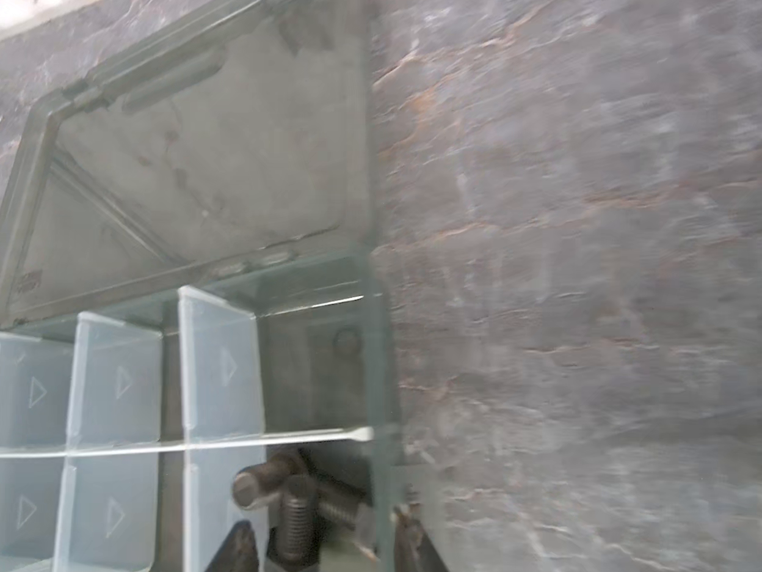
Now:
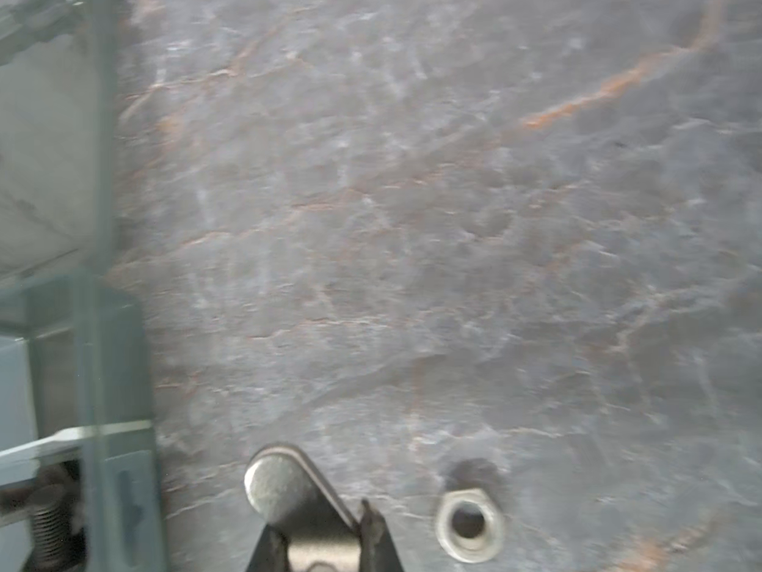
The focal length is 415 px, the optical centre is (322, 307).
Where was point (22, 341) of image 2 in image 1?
[253, 317]
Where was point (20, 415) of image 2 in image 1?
[254, 393]
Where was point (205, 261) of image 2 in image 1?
[464, 254]
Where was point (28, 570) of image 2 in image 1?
[272, 556]
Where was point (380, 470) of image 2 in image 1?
[712, 544]
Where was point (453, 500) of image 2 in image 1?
out of view
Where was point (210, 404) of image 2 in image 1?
[466, 417]
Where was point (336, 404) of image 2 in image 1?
[645, 448]
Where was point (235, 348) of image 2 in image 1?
[501, 359]
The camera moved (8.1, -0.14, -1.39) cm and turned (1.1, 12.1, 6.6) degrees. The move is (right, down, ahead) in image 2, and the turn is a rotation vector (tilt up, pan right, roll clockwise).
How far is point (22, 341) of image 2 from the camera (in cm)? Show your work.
In image 1: (253, 317)
Lens distortion: small
Corrected for the turn = (253, 317) rotated by (-1.1, -12.1, -6.6) degrees = (161, 339)
Parallax in x = 161 - 22 = 139 px
Pixels from centre = 161 - 322 = -161 px
Depth = (focal length · move right - pixels from centre · move ahead) / parallax = (415 · 8.1 - (-161) · (-1.39)) / 139 = (3361.5 - 223.79) / 139 = 3137.71 / 139 = 22.6 cm
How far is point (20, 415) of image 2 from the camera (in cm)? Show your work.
In image 1: (254, 393)
Lens distortion: small
Corrected for the turn = (254, 393) rotated by (-1.1, -12.1, -6.6) degrees = (171, 420)
Parallax in x = 171 - 20 = 151 px
Pixels from centre = 171 - 322 = -151 px
Depth = (focal length · move right - pixels from centre · move ahead) / parallax = (415 · 8.1 - (-151) · (-1.39)) / 151 = (3361.5 - 209.89) / 151 = 3151.61 / 151 = 20.9 cm
